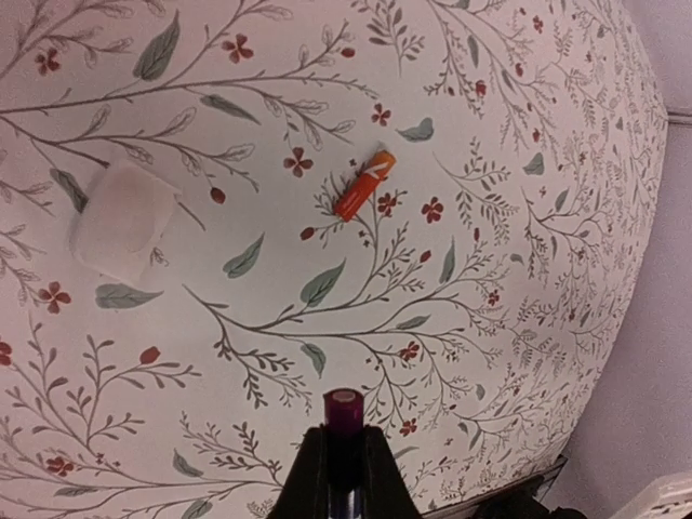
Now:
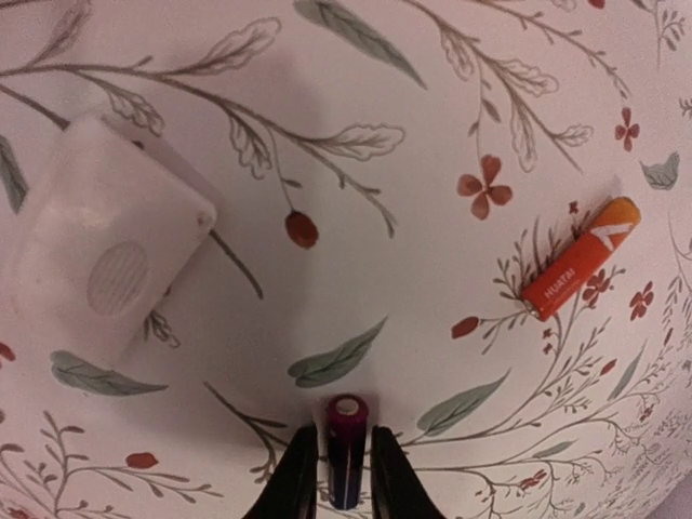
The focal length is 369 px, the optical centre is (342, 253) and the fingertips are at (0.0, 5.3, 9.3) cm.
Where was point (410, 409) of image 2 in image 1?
[293, 287]
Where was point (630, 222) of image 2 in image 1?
[387, 161]
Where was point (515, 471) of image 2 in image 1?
[389, 341]
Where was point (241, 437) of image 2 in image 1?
[205, 319]
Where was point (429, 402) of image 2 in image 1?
[302, 282]
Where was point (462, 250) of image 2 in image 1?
[293, 193]
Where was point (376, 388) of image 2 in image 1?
[270, 274]
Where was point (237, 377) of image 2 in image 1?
[198, 278]
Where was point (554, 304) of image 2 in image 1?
[350, 211]
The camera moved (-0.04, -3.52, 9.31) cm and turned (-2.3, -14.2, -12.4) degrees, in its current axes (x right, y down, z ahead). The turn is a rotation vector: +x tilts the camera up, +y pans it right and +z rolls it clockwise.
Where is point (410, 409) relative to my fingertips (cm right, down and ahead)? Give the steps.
In image 1: (293, 287)
Lens distortion: too large to triangulate
Depth ≈ 9.7 cm
Right of the camera ≈ 1.9 cm
Down from the camera ≈ 4.4 cm
From the fingertips = (right, down, depth) - fingertips = (1.9, 4.4, 9.7) - (0.0, 5.3, 9.3) = (1.9, -0.9, 0.4) cm
If I closed now, would that point be between the fingertips? maybe
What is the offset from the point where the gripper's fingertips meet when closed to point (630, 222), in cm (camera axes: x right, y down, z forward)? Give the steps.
In image 1: (387, 161)
Lens distortion: too large to triangulate
Depth ≈ 8.1 cm
Right of the camera ≈ 8.0 cm
Down from the camera ≈ -0.9 cm
From the fingertips = (right, down, depth) - fingertips = (8.0, -0.9, 8.1) - (0.0, 5.3, 9.3) = (8.0, -6.2, -1.2) cm
If I closed now, would that point be between the fingertips? no
